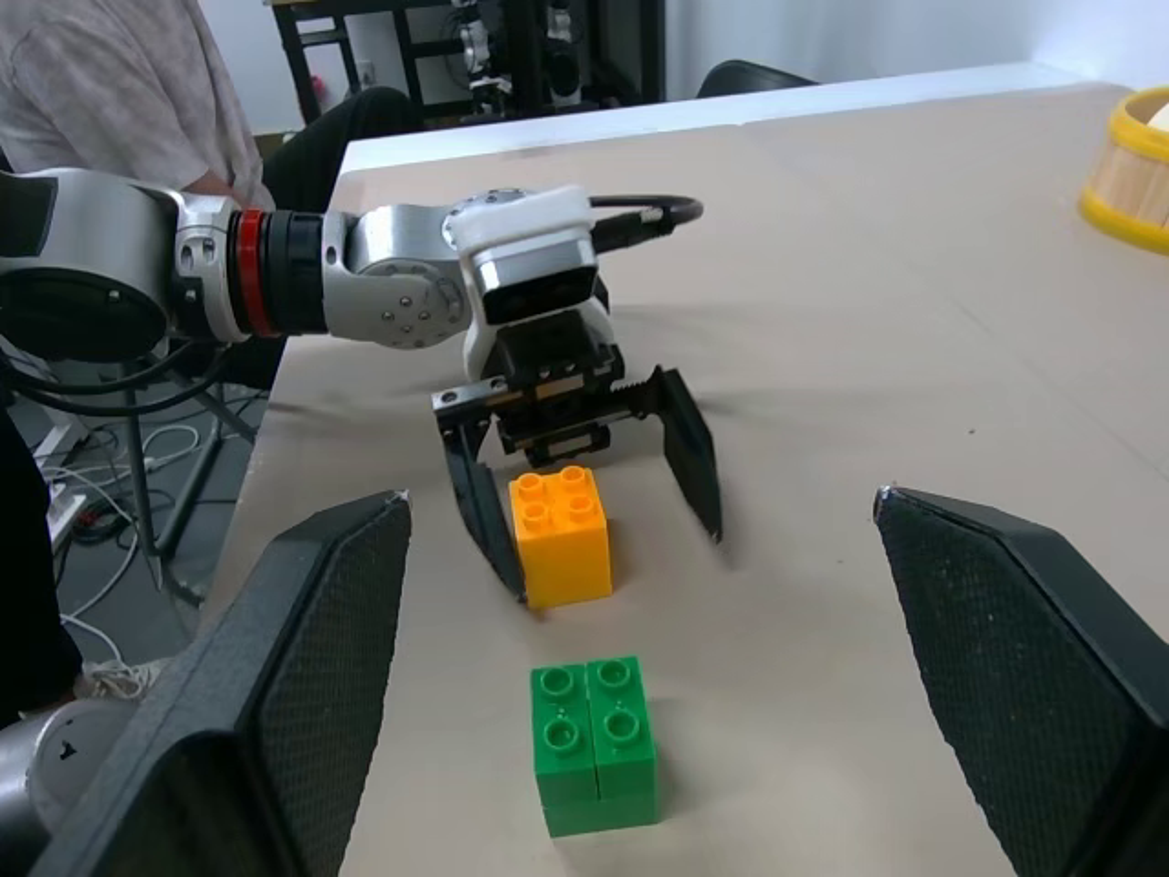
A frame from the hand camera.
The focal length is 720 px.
Operator: Treating the picture as a map oriented with north at the top, which is further south: the green cube at column 561, row 729 or the orange-yellow cube at column 558, row 516?
Robot: the green cube
Operator: If your eyes travel down the frame, which of the orange-yellow cube at column 558, row 516 or the green cube at column 561, row 729 is the final one they meet?
Robot: the green cube
